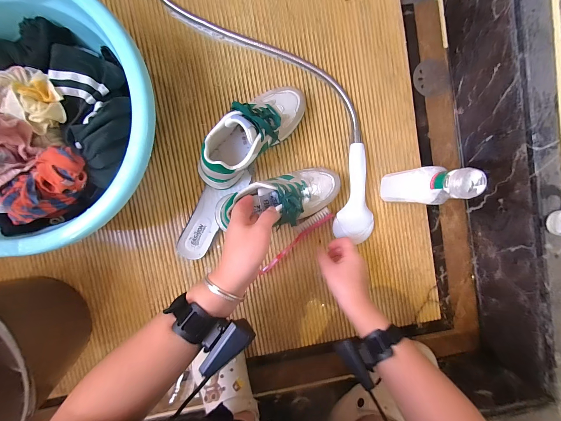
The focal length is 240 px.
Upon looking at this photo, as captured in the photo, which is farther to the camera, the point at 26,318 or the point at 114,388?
the point at 26,318

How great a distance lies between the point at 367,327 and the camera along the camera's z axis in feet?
1.151

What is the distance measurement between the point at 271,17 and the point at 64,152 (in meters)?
0.433

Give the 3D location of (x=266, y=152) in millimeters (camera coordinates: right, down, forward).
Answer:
(-29, -119, 488)

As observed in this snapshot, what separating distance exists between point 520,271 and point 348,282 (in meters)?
0.336

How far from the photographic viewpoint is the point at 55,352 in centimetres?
43.1

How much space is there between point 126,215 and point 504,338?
2.692 ft

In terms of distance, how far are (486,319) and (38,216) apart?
33.72 inches

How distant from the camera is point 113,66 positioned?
1.127ft

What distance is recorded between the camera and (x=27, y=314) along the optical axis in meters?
0.406

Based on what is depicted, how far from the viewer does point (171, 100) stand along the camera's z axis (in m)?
0.473

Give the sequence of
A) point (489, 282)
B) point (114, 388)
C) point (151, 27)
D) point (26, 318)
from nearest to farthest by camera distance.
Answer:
point (114, 388)
point (26, 318)
point (151, 27)
point (489, 282)

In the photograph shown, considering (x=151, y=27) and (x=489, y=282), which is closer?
(x=151, y=27)

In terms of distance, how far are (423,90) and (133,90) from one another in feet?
1.800

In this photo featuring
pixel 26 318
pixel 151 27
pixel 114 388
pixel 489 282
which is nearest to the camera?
pixel 114 388

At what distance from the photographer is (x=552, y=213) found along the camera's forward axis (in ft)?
1.253

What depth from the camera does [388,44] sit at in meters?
0.488

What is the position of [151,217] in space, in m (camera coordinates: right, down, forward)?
(-0.263, 0.014, 0.488)

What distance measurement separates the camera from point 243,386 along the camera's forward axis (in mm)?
452

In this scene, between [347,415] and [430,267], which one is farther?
[430,267]

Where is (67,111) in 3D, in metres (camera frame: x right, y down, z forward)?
(-0.290, -0.135, 0.325)

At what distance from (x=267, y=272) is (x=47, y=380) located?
408 mm

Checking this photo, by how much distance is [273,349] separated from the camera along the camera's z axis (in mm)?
516
